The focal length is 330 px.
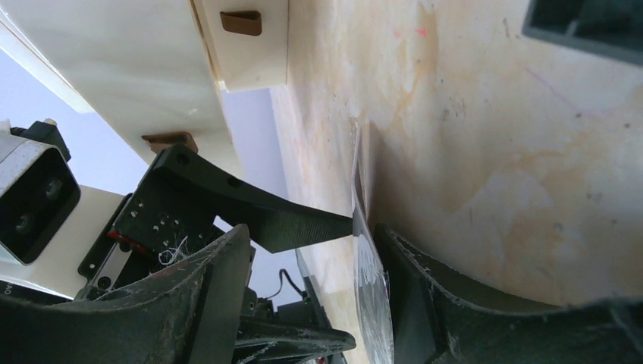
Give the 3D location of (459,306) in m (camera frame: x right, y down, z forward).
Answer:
(0.028, 0.025, 0.066)

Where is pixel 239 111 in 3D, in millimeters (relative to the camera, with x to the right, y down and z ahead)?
(-194, -171, 775)

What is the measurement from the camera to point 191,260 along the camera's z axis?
0.324 feet

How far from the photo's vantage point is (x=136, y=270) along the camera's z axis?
174 mm

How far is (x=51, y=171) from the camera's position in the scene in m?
0.160

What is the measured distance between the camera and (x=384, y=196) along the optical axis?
127mm

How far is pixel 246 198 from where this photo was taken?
194 mm

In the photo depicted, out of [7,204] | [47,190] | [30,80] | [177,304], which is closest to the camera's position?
[177,304]

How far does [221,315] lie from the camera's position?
105mm

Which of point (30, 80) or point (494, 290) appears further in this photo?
point (30, 80)

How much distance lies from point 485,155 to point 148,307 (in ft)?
0.241

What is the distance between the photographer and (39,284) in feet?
0.528

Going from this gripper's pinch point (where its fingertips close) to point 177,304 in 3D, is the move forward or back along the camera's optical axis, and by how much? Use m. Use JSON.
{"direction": "back", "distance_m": 0.076}

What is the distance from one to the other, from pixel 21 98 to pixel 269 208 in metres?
0.795

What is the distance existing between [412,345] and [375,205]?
0.058m

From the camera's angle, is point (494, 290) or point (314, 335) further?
point (314, 335)

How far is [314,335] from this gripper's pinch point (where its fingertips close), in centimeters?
5.4

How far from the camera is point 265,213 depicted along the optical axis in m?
0.198

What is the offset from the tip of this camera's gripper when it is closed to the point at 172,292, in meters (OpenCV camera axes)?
(-0.029, 0.004, -0.076)

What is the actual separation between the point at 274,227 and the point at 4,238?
0.128 m

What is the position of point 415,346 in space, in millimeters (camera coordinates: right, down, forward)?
(27, 47, 95)

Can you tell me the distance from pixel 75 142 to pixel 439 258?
85.0cm

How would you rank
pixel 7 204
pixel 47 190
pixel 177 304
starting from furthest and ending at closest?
pixel 47 190 → pixel 7 204 → pixel 177 304

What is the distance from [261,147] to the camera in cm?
79.7

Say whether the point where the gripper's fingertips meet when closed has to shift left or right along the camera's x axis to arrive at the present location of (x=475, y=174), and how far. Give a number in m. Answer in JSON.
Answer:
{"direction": "right", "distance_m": 0.038}

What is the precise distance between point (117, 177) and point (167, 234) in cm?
67.3

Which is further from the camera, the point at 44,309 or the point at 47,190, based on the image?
the point at 47,190
